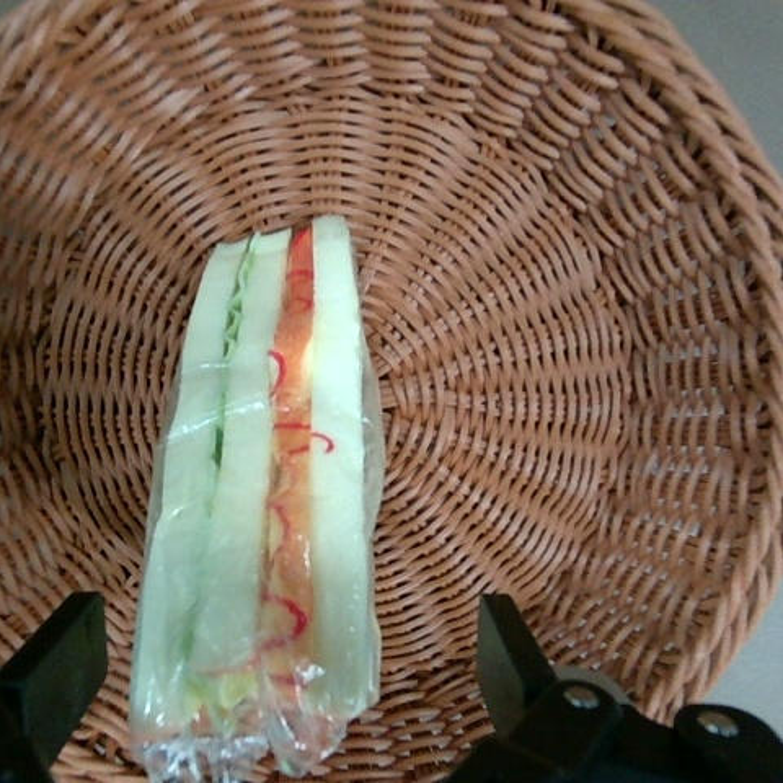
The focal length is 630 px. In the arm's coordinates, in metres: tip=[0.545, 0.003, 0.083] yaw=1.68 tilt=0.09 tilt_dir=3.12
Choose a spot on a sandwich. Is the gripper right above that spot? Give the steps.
Sandwich: at (261, 539)
Where the gripper would land: (296, 602)
Offset right in the picture: about -0.006 m
Offset up in the picture: about 0.024 m
Picture right, in the arm's axes = (cos(yaw), sin(yaw)) = (cos(1.68), sin(1.68)) = (-0.109, 0.994)
Picture up, in the arm's axes = (-sin(yaw), cos(yaw)) = (-0.994, -0.109)
Move = offset right * picture right + offset up * picture up = -0.006 * (-0.109, 0.994) + 0.024 * (-0.994, -0.109) = (-0.023, -0.009) m
Goal = tip + move = (0.545, 0.003) + (-0.023, -0.009) = (0.522, -0.006) m
Distance to move = sqrt((-0.023)^2 + (-0.009)^2) = 0.025 m
Lined up (within 0.02 m)? 0.025 >= 0.02, so no
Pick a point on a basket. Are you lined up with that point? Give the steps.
Basket: at (599, 325)
Where the gripper would land: (296, 602)
Offset right in the picture: about 0.106 m
Offset up in the picture: about 0.073 m
Picture right, in the arm's axes = (cos(yaw), sin(yaw)) = (cos(1.68), sin(1.68)) = (-0.109, 0.994)
Picture up, in the arm's axes = (-sin(yaw), cos(yaw)) = (-0.994, -0.109)
Move = offset right * picture right + offset up * picture up = 0.106 * (-0.109, 0.994) + 0.073 * (-0.994, -0.109) = (-0.084, 0.097) m
Goal = tip + move = (0.545, 0.003) + (-0.084, 0.097) = (0.461, 0.100) m
Distance to move = sqrt((-0.084)^2 + 0.097^2) = 0.128 m
Lined up (within 0.02 m)? 0.128 >= 0.02, so no
